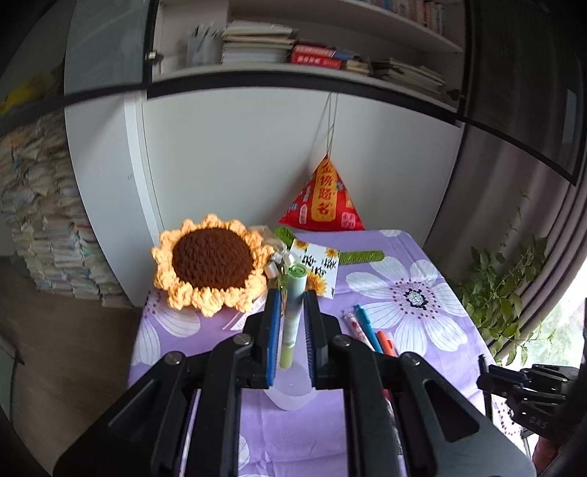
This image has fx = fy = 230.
Could you estimate how far point (467, 364) is from the camera?
25.0 cm
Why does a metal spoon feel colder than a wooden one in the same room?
Metal conducts heat away from your hand faster than wood does.
Quick check: how far is the pale green highlighter located at (292, 312) from point (311, 126)?
55.3 cm
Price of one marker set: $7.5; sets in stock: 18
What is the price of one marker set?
$7.5
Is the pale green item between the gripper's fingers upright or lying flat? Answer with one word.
Upright
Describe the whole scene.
A black gripper reaches over a table covered with a purple flower-print cloth, with a pale green stick-shaped item between its fingers. A sunflower-shaped cushion, a card with sunflowers on it and some pens are on the table, and a red triangular ornament hangs behind them. Books and papers fill the shelf above, and there is a leafy plant by the curtain on the right.
Determine the distance from point (274, 192) to point (250, 193).
7.2 cm
Is the pale green highlighter located at (292, 312) more distant from the camera than 20 cm?
no
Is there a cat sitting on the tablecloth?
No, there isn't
